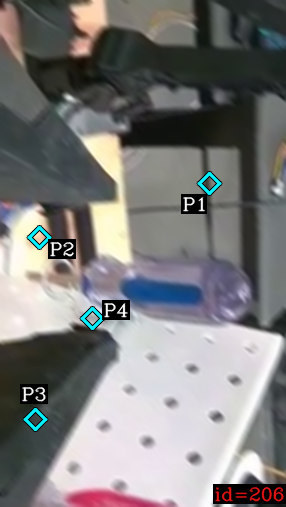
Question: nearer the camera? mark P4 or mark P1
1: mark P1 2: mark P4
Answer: 2

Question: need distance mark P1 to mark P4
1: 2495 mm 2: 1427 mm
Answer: 1

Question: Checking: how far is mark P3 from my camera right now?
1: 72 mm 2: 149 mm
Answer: 1

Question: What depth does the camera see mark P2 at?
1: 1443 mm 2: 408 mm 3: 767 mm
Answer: 3

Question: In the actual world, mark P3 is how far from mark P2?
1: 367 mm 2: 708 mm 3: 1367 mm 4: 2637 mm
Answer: 2

